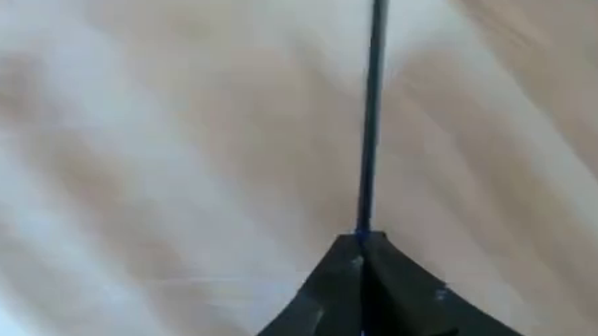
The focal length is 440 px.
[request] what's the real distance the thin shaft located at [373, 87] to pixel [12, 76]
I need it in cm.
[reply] about 11 cm
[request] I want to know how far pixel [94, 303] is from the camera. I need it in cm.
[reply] about 14 cm
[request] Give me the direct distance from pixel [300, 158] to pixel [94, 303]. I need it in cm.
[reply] about 8 cm
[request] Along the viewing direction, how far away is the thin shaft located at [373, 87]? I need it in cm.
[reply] about 13 cm
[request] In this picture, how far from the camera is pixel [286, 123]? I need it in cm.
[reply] about 13 cm
